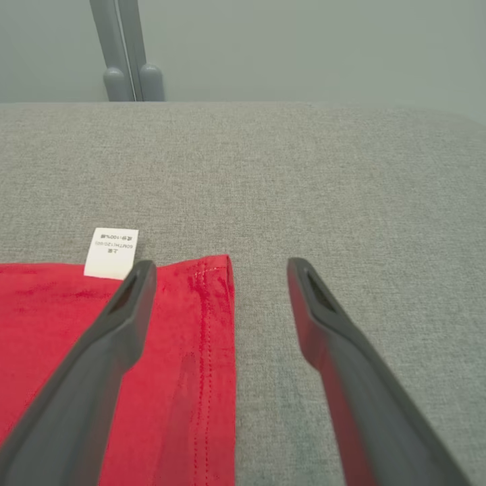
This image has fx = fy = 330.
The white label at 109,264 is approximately 0.027 metres in width.
